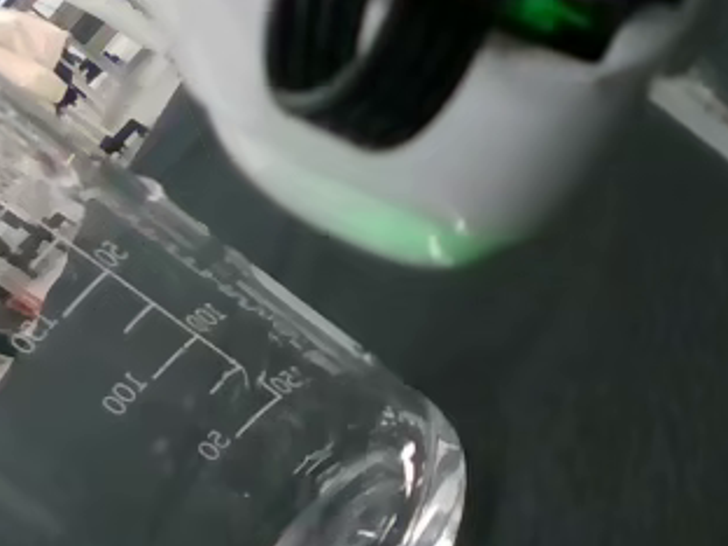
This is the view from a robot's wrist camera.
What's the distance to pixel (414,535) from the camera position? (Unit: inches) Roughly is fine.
8 inches
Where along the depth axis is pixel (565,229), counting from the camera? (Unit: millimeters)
235 millimeters
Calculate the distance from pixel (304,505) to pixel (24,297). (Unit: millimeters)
52 millimeters
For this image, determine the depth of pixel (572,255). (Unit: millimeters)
225 millimeters
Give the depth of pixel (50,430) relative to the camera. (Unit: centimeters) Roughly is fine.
19 centimeters
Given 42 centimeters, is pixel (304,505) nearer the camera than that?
yes
